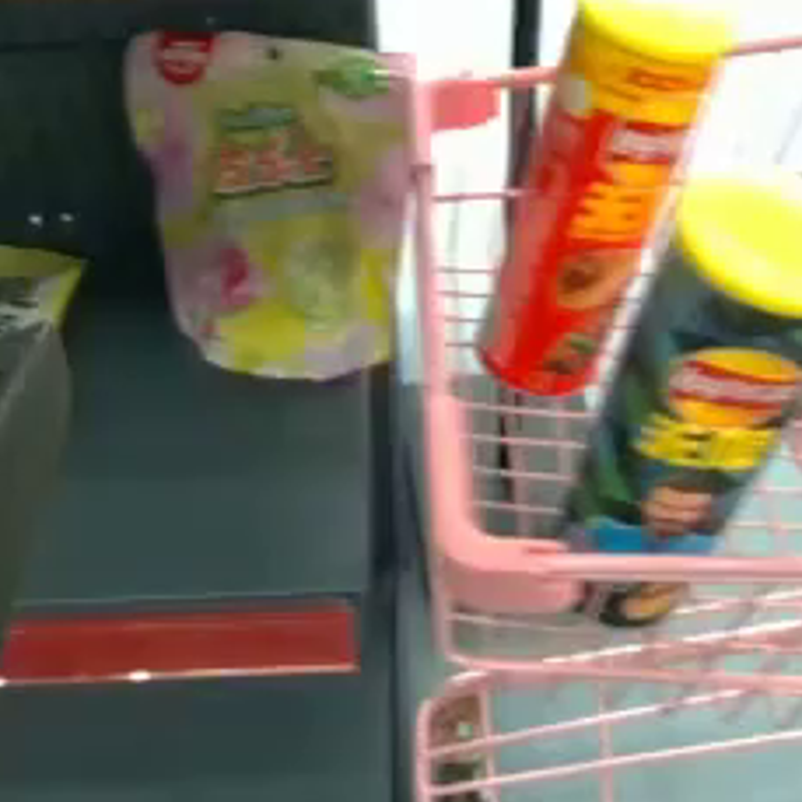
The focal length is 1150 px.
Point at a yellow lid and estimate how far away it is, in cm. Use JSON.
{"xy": [653, 29], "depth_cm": 44.8}
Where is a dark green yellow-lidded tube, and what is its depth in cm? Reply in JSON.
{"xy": [709, 404], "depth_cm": 39.3}
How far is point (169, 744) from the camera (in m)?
0.98
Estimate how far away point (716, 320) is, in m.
0.37
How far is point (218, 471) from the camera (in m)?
0.69
